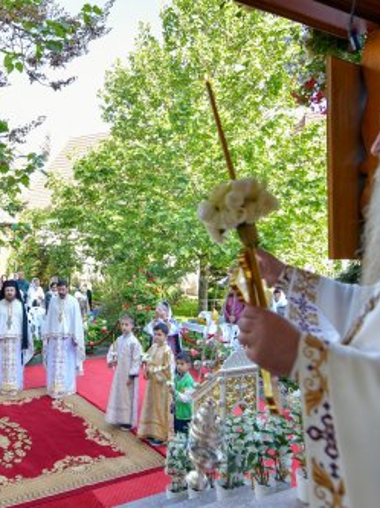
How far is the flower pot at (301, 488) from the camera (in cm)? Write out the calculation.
Edge pixels: (301, 468), (302, 503)
Physical size ≈ 21.7 cm
Apparent size = √((302 − 301)² + (503 − 468)²) = 35 px
Focal length ≈ 510 px
Depth = focal length × physical size ÷ apparent size = 510 × 21.7 ÷ 35 = 316.2 cm
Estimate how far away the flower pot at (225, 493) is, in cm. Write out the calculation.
Edge pixels: (215, 492), (236, 492)
Physical size ≈ 14.9 cm
Apparent size = 236 − 215 = 21 px
Depth = focal length × physical size ÷ apparent size = 510 × 14.9 ÷ 21 = 361.9 cm
